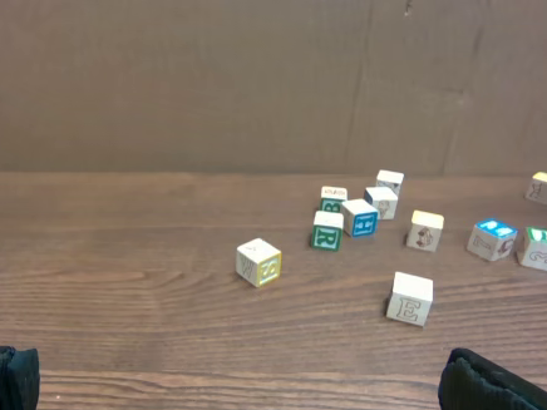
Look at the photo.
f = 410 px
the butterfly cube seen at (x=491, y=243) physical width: 4.1 cm.
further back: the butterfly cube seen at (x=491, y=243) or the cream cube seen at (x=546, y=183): The cream cube.
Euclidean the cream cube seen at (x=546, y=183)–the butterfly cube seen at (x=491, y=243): 19.3 cm.
